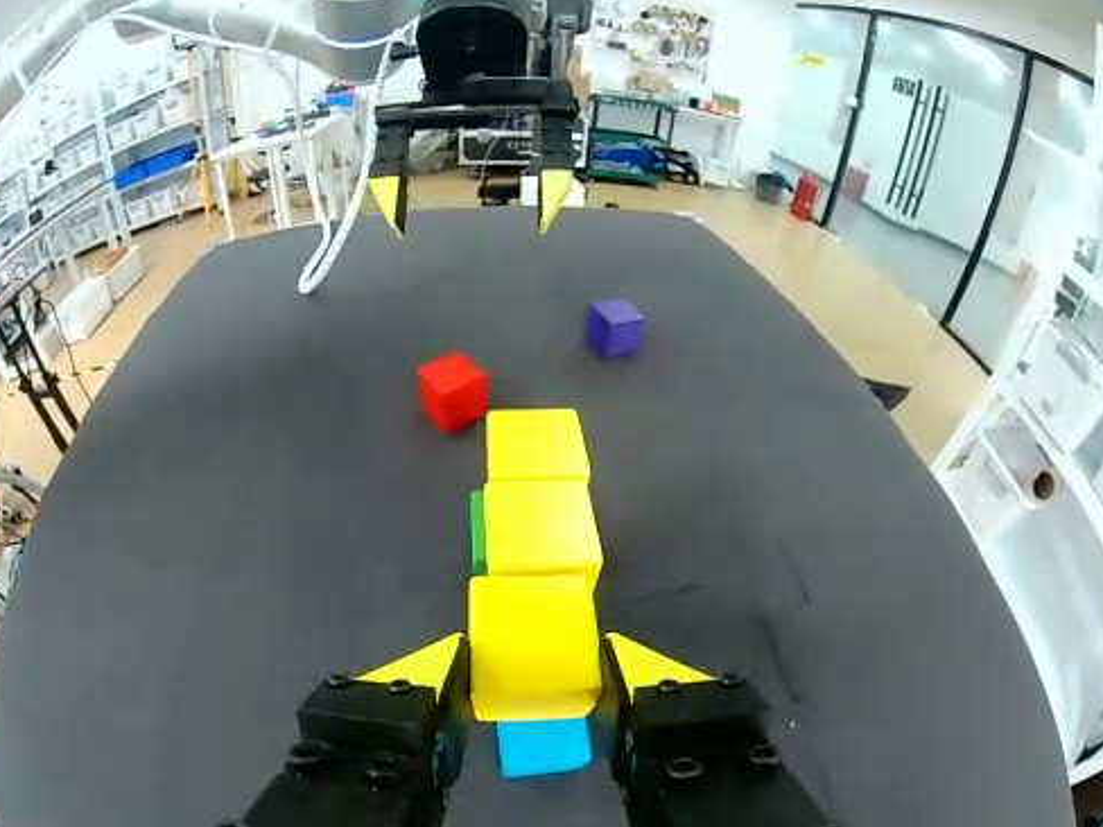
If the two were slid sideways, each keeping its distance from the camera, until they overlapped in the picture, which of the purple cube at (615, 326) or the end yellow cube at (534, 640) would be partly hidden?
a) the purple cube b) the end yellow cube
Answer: a) the purple cube
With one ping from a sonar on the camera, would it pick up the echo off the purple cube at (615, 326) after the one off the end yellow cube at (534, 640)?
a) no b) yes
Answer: b) yes
